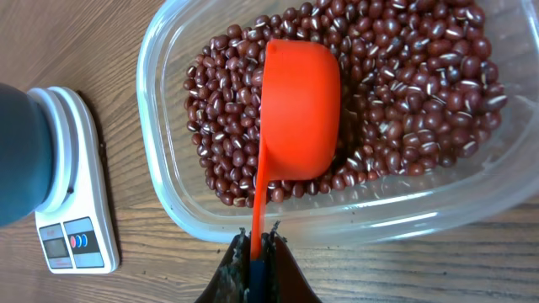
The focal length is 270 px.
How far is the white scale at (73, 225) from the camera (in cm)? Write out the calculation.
Real size ≈ 20.8 cm
Edge pixels: (50, 88), (83, 272)
Size in the image = sqrt((83 - 50)^2 + (272 - 88)^2) = 187 px
Distance from the camera = focal length * real size / size in the image = 270 * 20.8 / 187 = 30.0 cm
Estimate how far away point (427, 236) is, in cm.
13.7
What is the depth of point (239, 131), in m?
0.14
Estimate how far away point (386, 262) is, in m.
0.15
